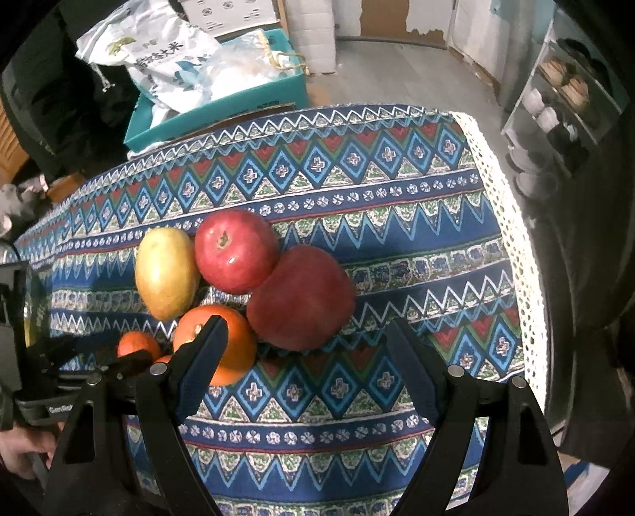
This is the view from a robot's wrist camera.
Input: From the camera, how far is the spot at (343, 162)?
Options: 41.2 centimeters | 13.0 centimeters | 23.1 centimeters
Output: 23.1 centimeters
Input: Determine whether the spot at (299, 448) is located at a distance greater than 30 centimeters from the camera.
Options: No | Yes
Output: No
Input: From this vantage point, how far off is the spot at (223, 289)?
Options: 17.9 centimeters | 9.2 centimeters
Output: 17.9 centimeters
